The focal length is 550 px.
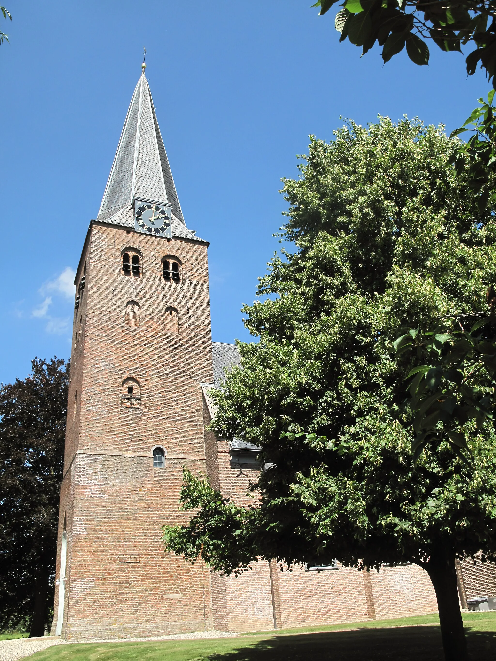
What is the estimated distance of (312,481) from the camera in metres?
9.66

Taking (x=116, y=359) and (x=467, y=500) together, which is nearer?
(x=467, y=500)

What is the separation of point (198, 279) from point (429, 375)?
76.5 ft

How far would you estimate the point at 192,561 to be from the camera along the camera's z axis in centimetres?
1415

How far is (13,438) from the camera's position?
29750 mm

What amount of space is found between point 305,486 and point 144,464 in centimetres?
1210

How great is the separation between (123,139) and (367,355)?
2563 cm

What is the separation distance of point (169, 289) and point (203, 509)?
13492 mm

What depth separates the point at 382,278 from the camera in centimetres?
1209

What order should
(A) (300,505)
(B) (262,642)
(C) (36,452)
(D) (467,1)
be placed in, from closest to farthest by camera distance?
1. (D) (467,1)
2. (A) (300,505)
3. (B) (262,642)
4. (C) (36,452)

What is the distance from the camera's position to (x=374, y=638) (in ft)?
46.2

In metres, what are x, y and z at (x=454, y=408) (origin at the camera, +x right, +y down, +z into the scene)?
(1.02, 0.39, 2.72)

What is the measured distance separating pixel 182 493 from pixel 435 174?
9.19 meters

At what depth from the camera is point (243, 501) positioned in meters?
20.6

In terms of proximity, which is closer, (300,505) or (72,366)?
(300,505)

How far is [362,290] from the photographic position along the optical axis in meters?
12.1

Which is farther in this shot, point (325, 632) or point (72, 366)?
point (72, 366)

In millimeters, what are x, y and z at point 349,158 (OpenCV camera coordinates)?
(2599, -4394, 14086)

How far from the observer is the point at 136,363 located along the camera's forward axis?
22.3 metres

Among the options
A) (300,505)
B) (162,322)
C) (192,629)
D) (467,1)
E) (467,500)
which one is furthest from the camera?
(162,322)

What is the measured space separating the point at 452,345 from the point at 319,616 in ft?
63.5

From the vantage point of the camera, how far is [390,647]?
40.1ft

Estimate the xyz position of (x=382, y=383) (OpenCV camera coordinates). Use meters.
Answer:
(2.39, 0.94, 9.84)
